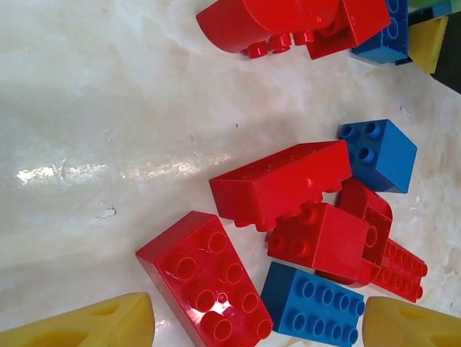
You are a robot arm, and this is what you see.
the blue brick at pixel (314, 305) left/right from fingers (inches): right: 1
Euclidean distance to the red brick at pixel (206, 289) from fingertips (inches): 2
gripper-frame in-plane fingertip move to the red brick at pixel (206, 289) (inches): left: 1 / down: 1
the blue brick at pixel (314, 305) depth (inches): 7
